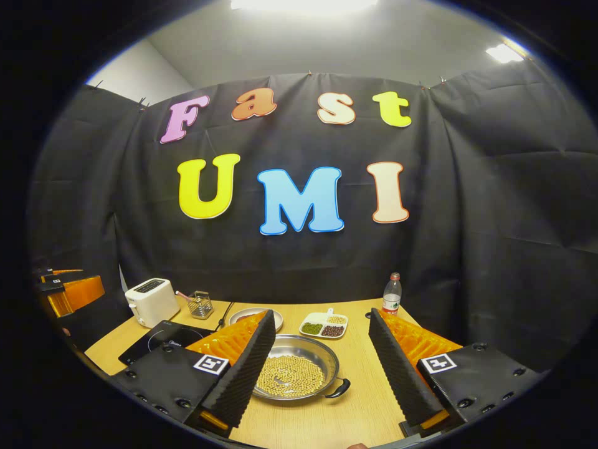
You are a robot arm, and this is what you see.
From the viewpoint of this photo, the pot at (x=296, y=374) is 15 in away.
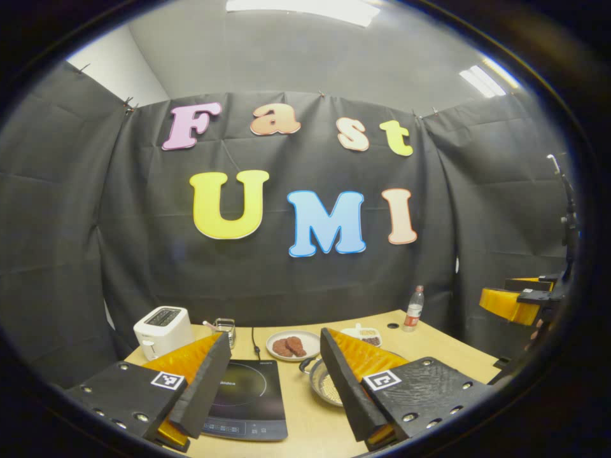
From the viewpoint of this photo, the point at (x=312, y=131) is 35 in away.
